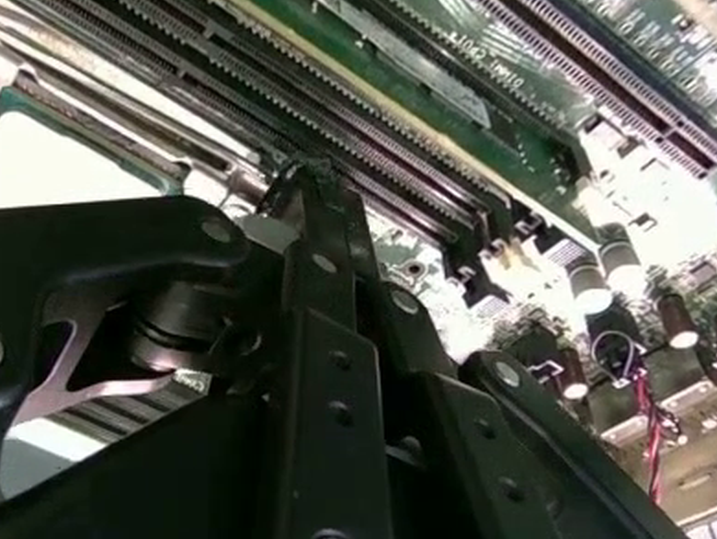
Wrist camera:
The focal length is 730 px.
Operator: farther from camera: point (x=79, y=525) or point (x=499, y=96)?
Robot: point (x=499, y=96)
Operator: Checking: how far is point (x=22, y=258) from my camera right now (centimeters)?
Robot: 8.5 cm
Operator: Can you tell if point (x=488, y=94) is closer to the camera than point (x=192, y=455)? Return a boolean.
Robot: false
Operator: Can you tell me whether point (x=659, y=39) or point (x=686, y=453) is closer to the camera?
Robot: point (x=659, y=39)
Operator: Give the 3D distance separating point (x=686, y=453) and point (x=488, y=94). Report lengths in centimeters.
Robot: 11.5 cm
